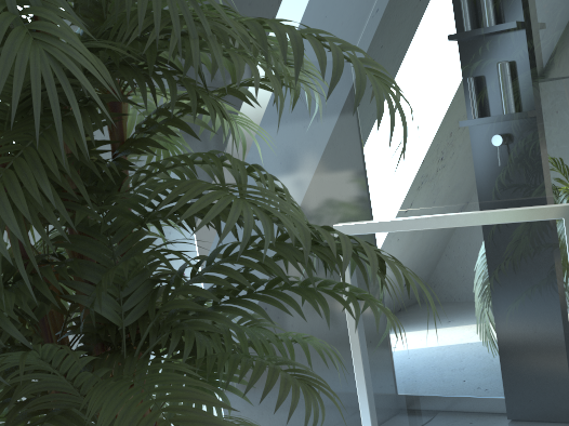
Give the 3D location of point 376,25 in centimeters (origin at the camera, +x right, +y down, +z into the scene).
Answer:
(23, -47, 240)

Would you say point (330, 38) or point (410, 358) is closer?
point (330, 38)

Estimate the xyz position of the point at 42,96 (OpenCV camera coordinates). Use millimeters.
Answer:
(-318, -153, 1284)

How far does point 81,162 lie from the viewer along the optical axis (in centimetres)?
135

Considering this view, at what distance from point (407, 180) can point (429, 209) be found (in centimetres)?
10

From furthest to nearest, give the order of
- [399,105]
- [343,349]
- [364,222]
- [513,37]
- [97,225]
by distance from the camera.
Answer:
[343,349]
[364,222]
[513,37]
[97,225]
[399,105]

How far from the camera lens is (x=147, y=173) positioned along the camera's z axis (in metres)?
1.36

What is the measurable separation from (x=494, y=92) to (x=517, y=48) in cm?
12

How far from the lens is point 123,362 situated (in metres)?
1.32

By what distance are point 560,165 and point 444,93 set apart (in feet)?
1.11

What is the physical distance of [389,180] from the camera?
2447 mm

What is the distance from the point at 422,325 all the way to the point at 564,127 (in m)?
0.63

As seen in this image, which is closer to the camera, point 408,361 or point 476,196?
point 476,196

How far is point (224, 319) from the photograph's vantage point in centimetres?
128

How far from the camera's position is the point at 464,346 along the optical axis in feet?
7.83

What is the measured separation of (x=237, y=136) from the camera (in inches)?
73.8

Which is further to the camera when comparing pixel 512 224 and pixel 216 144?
pixel 216 144

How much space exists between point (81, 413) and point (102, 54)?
0.49 metres

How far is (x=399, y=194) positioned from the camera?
2435 millimetres

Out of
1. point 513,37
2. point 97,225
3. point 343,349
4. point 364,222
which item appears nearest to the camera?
point 97,225

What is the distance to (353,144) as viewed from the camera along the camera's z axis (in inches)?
98.3

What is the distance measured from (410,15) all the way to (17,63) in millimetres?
1525

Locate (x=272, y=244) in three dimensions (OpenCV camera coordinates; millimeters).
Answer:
(-16, 43, 1299)
